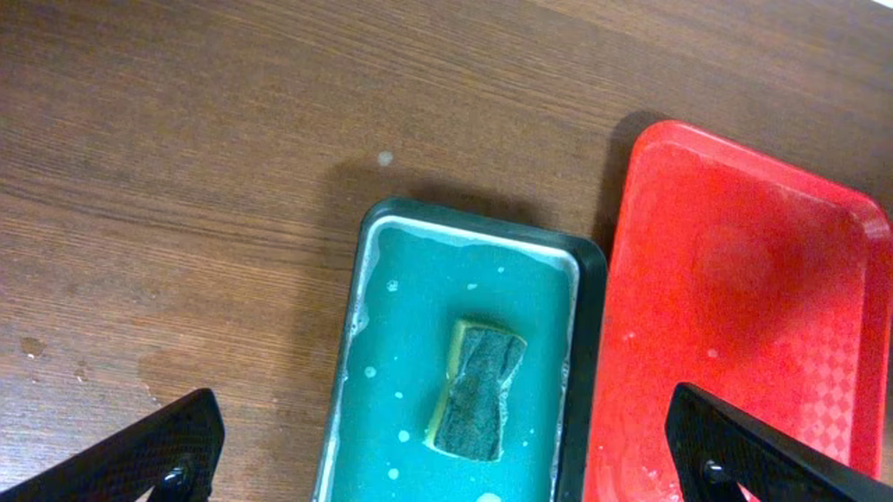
Query: the tray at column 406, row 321 less than 10 cm from the end effector fingertips
Result: No
Query: The gripper needs to line up with the sponge; what side-to-side move does that take (centimetres)?
Result: That's 2.2 cm right.
Query: What distance separates the sponge from the camera (centimetres)?
Result: Around 33.0 cm.
